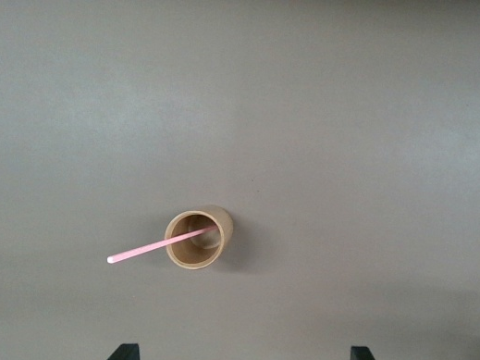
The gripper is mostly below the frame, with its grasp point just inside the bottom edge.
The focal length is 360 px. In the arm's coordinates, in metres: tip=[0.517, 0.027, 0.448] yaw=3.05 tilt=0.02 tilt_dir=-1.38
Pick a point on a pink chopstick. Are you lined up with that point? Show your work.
Pink chopstick: pixel (131, 254)
Going straight down, the gripper lands at: (265, 233)
Error right in the picture ≈ -0.151 m
Error up in the picture ≈ 0.002 m
Picture right, in the arm's axes = (cos(yaw), sin(yaw)) = (cos(3.05), sin(3.05)) = (-0.996, 0.091)
Picture up, in the arm's axes = (-sin(yaw), cos(yaw)) = (-0.091, -0.996)
Move = error right × picture right + error up × picture up = -0.151 × (-0.996, 0.091) + 0.002 × (-0.091, -0.996) = (0.150, -0.016) m
Target = tip + move = (0.517, 0.027) + (0.150, -0.016) = (0.667, 0.011) m
Distance to move = √(0.150² + (-0.016)²) = 0.151 m
Lined up (within 0.02 m)? 0.151 ≥ 0.02, so no
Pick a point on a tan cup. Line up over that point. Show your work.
Tan cup: pixel (194, 254)
Going straight down, the gripper lands at: (265, 233)
Error right in the picture ≈ -0.109 m
Error up in the picture ≈ -0.025 m
Picture right, in the arm's axes = (cos(yaw), sin(yaw)) = (cos(3.05), sin(3.05)) = (-0.996, 0.091)
Picture up, in the arm's axes = (-sin(yaw), cos(yaw)) = (-0.091, -0.996)
Move = error right × picture right + error up × picture up = -0.109 × (-0.996, 0.091) + (-0.025) × (-0.091, -0.996) = (0.111, 0.015) m
Target = tip + move = (0.517, 0.027) + (0.111, 0.015) = (0.628, 0.042) m
Distance to move = √(0.111² + 0.015²) = 0.112 m
Already lined up (within 0.02 m)? 0.112 ≥ 0.02, so no
